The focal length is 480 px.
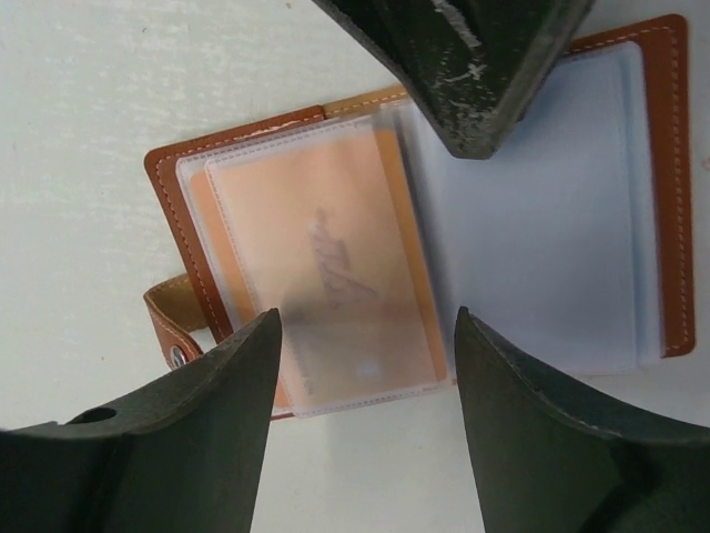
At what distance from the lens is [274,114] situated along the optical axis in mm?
148

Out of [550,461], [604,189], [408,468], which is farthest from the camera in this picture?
[408,468]

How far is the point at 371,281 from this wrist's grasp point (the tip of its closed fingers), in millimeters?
13

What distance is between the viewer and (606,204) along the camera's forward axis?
145 mm

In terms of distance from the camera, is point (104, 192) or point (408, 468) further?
point (408, 468)

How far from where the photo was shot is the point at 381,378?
16.5 cm

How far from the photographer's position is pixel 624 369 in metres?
0.16

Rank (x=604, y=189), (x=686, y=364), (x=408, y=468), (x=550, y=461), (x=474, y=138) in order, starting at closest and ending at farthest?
(x=550, y=461)
(x=474, y=138)
(x=604, y=189)
(x=686, y=364)
(x=408, y=468)

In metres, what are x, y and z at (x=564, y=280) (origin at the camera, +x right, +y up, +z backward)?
(0.070, -0.005, -0.156)

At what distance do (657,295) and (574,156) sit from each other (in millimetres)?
53

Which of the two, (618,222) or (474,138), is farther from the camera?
(618,222)

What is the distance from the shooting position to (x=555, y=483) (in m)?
0.07

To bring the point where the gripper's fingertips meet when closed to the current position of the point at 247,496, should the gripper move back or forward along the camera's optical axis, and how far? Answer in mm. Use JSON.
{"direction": "back", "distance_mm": 38}

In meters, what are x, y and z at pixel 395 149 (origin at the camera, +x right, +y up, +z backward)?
(0.012, 0.034, -0.139)

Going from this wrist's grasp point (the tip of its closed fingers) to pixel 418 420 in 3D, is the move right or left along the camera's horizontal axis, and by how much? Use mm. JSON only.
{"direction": "right", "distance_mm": 21}

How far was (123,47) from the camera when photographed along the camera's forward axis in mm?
144

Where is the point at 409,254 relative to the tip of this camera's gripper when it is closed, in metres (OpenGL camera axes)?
(0.014, 0.021, -0.001)

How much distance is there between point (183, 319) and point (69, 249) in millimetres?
47

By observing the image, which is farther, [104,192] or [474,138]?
[104,192]

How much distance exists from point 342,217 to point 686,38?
10.7cm

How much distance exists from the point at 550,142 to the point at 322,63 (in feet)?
0.24

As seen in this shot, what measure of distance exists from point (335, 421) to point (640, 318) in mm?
114

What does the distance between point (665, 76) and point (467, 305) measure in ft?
0.29

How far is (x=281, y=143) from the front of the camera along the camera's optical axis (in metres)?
0.14

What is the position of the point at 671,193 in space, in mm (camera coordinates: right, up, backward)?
(95, 22, -139)

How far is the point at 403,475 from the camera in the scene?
7.54 inches

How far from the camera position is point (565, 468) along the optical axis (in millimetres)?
65
